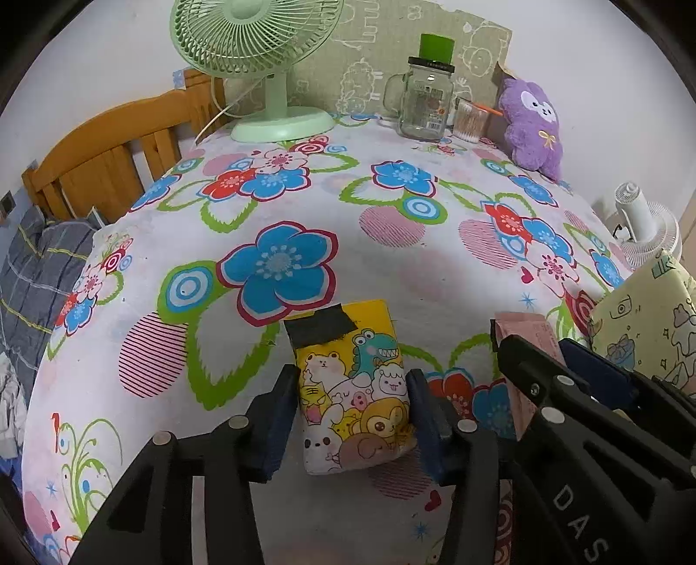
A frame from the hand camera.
(1) Distance of the point at (197, 125) from camera < 700 mm? Format: JSON
Solution: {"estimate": true}
(2) Let me know the depth of the point at (451, 364). Report lengths in mm. Format: JSON
Solution: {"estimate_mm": 139}
(3) Quick one: depth of the point at (406, 256), in mm? Format: JSON
Solution: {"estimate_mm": 187}
(4) Give the depth of the point at (191, 335) relative to the camera. Report lengths in mm. Format: JSON
Solution: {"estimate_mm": 139}
